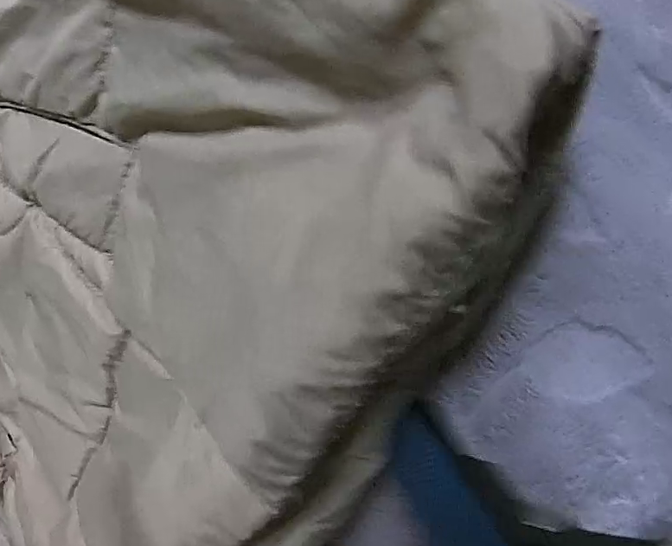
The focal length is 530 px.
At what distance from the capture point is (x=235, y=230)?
0.109 m

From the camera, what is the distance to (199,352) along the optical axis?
0.400ft

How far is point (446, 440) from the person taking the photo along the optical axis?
0.105m

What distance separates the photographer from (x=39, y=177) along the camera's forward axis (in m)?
0.171

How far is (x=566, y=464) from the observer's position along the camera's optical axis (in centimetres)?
11.6

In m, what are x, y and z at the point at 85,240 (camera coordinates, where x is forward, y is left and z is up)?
(0.159, 0.081, 0.010)

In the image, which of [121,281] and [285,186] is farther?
[121,281]

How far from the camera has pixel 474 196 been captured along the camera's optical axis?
0.072m

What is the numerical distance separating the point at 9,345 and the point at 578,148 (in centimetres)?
23.4

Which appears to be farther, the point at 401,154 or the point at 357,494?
the point at 357,494

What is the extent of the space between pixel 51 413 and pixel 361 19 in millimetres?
185

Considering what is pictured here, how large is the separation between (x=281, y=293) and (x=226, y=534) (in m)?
0.070

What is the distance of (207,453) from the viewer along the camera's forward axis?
0.409 ft

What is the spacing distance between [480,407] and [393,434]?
0.026 metres

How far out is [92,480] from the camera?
16.8 cm

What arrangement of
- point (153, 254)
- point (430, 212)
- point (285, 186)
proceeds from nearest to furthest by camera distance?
point (430, 212)
point (285, 186)
point (153, 254)

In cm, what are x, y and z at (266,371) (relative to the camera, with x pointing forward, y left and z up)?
(10.3, 1.3, -1.9)

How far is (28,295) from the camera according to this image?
0.187 m

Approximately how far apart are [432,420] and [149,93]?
0.105 meters

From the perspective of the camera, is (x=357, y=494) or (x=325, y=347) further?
(x=357, y=494)

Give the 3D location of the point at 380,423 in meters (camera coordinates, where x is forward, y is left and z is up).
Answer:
(0.116, -0.011, -0.033)

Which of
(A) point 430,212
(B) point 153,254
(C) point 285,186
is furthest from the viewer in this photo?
(B) point 153,254

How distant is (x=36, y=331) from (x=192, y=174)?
4.69 inches
